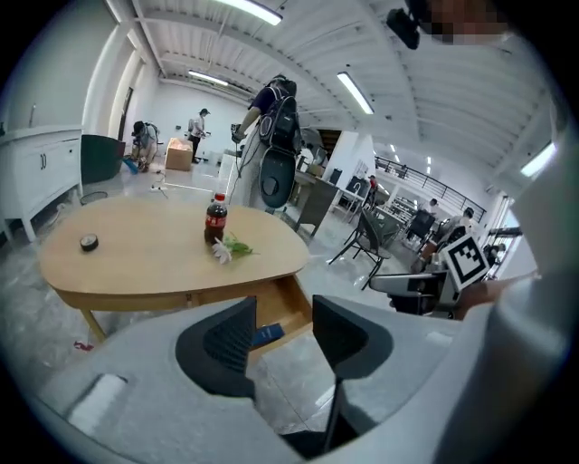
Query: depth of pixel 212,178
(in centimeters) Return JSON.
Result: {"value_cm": 277.5}
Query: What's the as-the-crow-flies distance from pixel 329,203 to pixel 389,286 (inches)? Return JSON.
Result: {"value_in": 66.8}
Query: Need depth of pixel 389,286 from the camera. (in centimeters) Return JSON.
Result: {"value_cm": 15.4}
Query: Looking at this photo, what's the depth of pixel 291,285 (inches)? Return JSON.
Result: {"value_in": 19.0}
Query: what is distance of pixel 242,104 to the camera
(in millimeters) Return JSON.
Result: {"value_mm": 3822}
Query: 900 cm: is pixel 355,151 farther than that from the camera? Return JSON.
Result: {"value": false}
